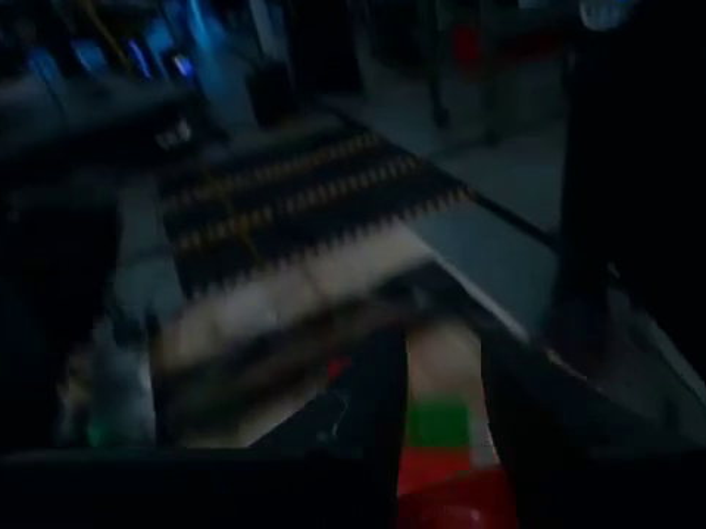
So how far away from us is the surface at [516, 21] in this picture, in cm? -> 241.7 cm.
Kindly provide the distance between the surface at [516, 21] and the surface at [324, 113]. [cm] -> 149.4 cm.
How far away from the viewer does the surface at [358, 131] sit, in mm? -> 3063 mm.
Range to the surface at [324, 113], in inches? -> 135.9 in.
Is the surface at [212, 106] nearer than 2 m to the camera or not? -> Nope.
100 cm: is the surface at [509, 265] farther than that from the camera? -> Yep.
